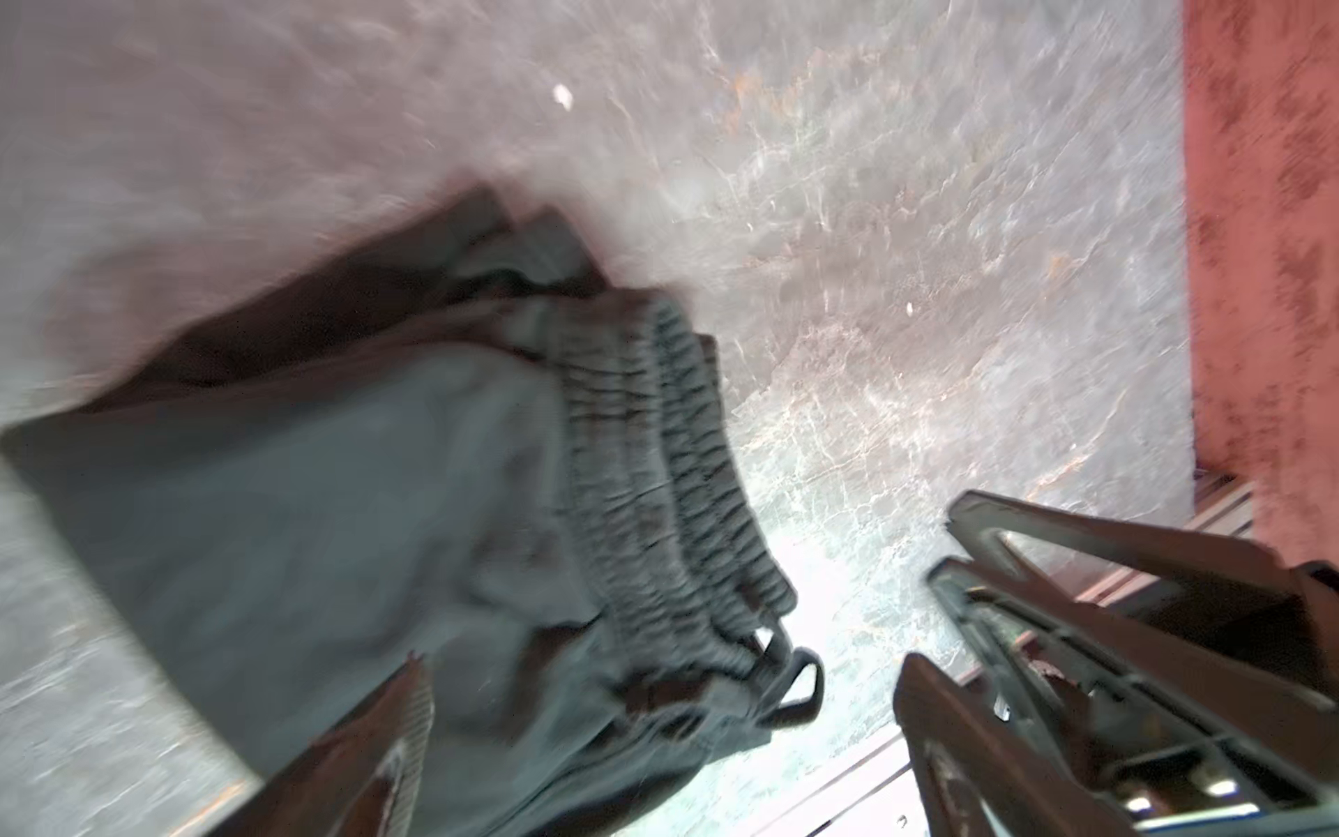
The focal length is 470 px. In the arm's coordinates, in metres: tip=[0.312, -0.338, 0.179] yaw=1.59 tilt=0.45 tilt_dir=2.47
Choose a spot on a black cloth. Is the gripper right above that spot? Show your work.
Black cloth: pixel (420, 457)
Going straight down, the gripper lands at: (587, 522)
Error right in the image ≈ -0.060 m
Error up in the image ≈ 0.026 m
Image right, in the arm's axes = (cos(yaw), sin(yaw)) = (cos(1.59), sin(1.59)) = (-0.019, 1.000)
Image up, in the arm's axes = (-sin(yaw), cos(yaw)) = (-1.000, -0.019)
Move = error right × image right + error up × image up = -0.060 × (-0.019, 1.000) + 0.026 × (-1.000, -0.019) = (-0.025, -0.060) m
Target = tip + move = (0.312, -0.338) + (-0.025, -0.060) = (0.287, -0.398) m
Distance to move = √((-0.025)² + (-0.060)²) = 0.065 m
Lined up (within 0.02 m)? 0.065 ≥ 0.02, so no
